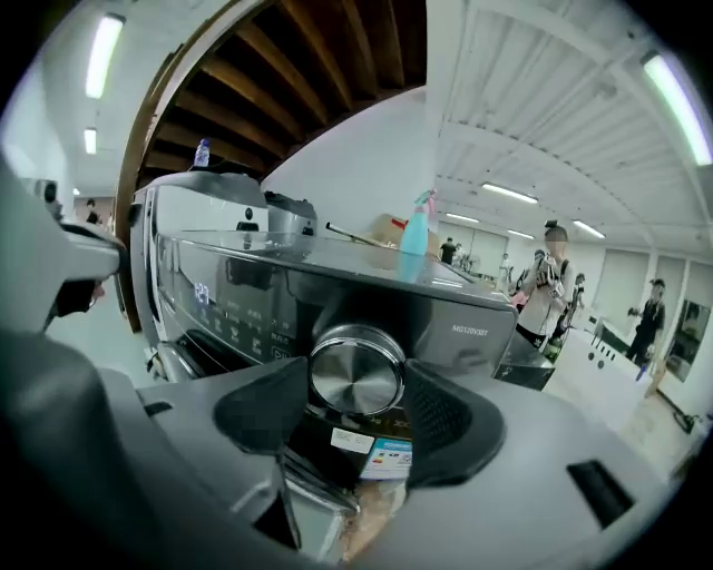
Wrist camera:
[request] Please report the distance between the lens and pixel (x=271, y=345). Give it in centimetres. Return JSON.
[reply] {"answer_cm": 12.2}
[request] What depth would a depth sensor at the camera report for pixel (x=342, y=318)? Give it in centimetres. Return JSON.
[reply] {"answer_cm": 11.0}
[request] What's the depth to pixel (x=321, y=426)? Give it in centimetres. Return JSON.
[reply] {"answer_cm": 11.3}
